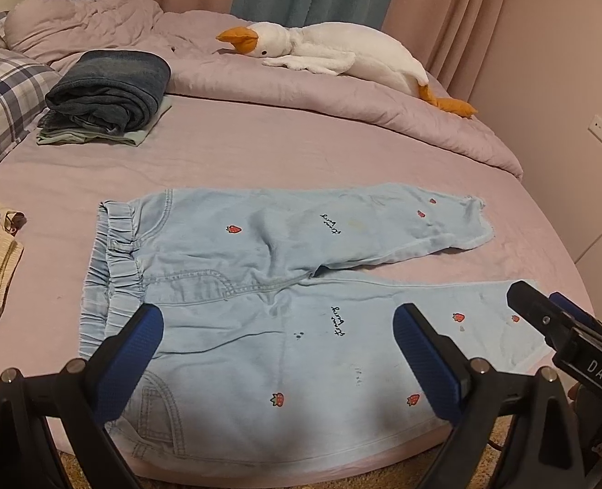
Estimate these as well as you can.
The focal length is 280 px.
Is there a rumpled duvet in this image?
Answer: yes
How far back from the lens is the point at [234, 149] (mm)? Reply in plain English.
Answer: The camera depth at the point at [234, 149] is 449 millimeters.
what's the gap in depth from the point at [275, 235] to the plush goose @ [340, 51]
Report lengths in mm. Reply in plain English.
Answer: In this image, the plush goose @ [340, 51] is behind the point at [275, 235] by roughly 401 millimeters.
